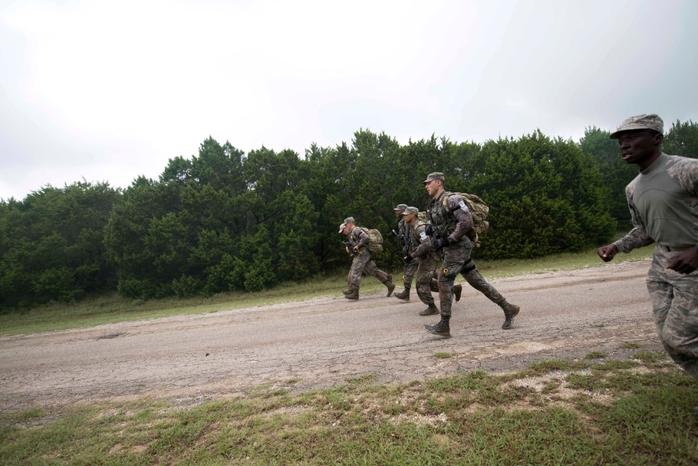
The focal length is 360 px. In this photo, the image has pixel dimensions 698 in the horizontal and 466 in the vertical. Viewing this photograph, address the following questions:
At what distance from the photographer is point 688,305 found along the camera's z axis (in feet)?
7.97

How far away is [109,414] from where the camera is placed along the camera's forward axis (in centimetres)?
398

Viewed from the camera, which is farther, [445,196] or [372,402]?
[445,196]

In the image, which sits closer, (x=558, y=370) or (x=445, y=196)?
(x=558, y=370)

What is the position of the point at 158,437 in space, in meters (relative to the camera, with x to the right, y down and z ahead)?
(-1.65, 1.77, 3.22)

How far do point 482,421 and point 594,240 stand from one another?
76.9 ft

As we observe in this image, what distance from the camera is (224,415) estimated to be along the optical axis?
11.3 ft

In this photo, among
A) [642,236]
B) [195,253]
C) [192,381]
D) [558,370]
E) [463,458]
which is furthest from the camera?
[195,253]

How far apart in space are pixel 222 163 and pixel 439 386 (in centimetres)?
2028

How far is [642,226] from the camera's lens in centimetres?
294

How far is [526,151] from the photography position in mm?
21512

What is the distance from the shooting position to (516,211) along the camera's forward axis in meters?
19.8

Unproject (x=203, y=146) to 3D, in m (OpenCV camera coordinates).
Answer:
(-9.25, -5.54, 23.39)

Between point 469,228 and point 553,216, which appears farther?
point 553,216

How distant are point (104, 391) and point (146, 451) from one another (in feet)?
8.10

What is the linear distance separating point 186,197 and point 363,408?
18.3 metres

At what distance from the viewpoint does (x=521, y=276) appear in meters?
11.0

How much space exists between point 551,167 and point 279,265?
1680 centimetres

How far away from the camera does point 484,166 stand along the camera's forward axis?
22.3 m

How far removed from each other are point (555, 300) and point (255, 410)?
6014 millimetres

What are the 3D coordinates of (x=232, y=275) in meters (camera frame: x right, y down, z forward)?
(-5.67, 2.05, 17.87)

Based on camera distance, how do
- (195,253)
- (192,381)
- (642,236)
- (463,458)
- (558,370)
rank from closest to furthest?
(463,458)
(642,236)
(558,370)
(192,381)
(195,253)

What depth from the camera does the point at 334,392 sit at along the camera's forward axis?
3.63 metres
